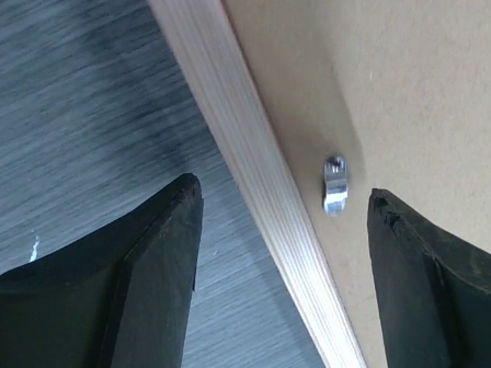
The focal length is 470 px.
The Euclidean distance from the gripper fingertips to the small metal clip at pixel x=335, y=164 is 1.1 inches.
